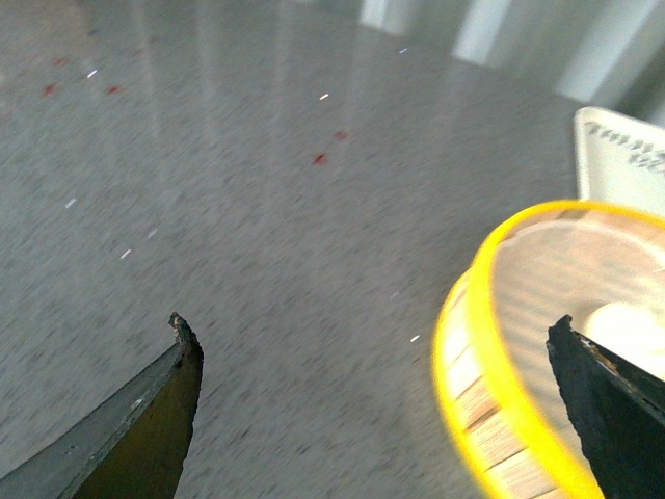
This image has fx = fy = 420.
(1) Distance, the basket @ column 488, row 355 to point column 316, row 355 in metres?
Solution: about 0.112 m
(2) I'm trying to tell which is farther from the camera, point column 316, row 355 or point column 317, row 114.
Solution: point column 317, row 114
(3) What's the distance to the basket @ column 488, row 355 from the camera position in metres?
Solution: about 0.198 m
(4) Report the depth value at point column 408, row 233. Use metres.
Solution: about 0.367 m
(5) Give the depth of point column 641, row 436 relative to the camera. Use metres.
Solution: about 0.071 m
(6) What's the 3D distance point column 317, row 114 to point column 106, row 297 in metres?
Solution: about 0.310 m
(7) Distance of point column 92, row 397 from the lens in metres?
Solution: about 0.228 m
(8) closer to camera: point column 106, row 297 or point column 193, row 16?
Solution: point column 106, row 297
